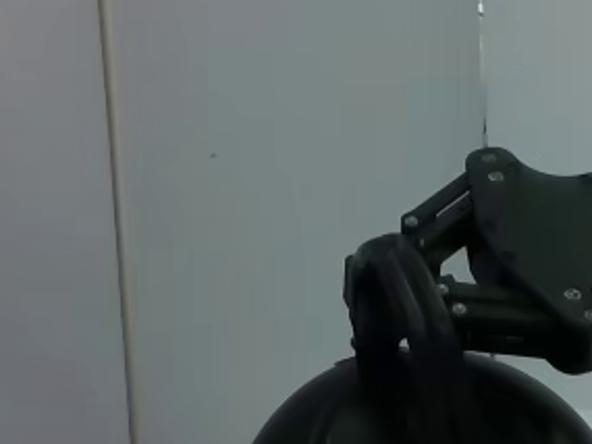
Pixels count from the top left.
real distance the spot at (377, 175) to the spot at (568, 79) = 0.179 m
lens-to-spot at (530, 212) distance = 0.415 m
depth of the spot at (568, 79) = 0.913 m
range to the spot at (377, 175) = 0.831 m
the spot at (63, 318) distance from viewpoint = 0.610 m
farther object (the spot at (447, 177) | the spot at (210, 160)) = The spot at (447, 177)
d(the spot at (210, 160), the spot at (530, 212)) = 0.308 m
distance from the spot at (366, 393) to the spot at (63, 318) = 0.267 m
